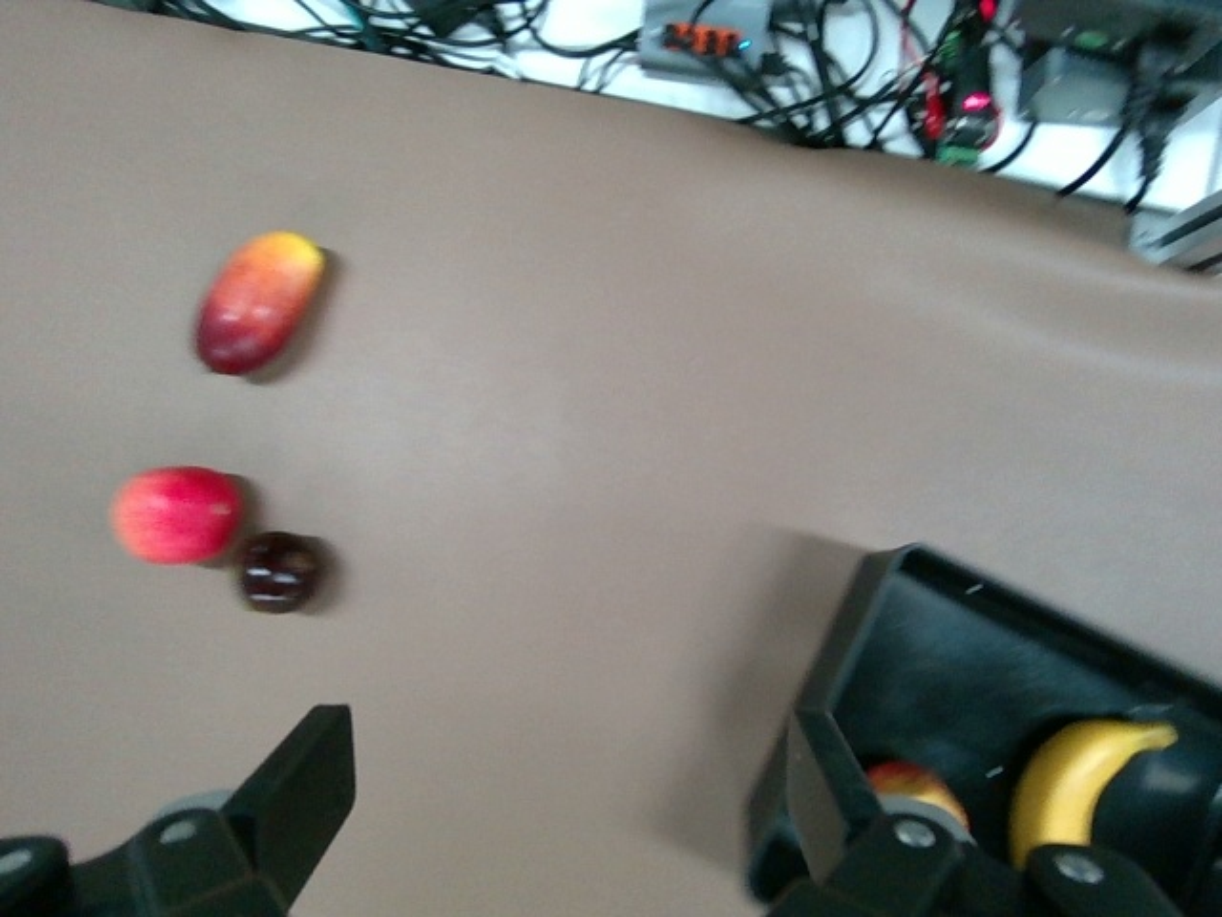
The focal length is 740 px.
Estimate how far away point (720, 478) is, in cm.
55.8
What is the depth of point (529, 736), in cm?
56.0
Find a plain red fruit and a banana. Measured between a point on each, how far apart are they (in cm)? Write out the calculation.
Plain red fruit: at (172, 514), depth ≈ 52.1 cm
Banana: at (1072, 768), depth ≈ 49.1 cm
Gap in the image plane ≈ 64.2 cm
Depth gap = 52.1 - 49.1 = 3.0 cm
Straight-line distance = √(gap in the image plane² + depth gap²) = √(64.2² + 3.0²) = 64.3 cm
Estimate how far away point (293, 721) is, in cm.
57.4
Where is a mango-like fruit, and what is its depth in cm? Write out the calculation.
Location: (260, 295)
Edges: (214, 371), (297, 234)
Span in the image = √((297 - 214)² + (371 - 234)²) = 160 px
Actual span ≈ 12.0 cm
Distance = focal length × actual span / span in the image = 740 × 12.0 / 160 = 55.5 cm
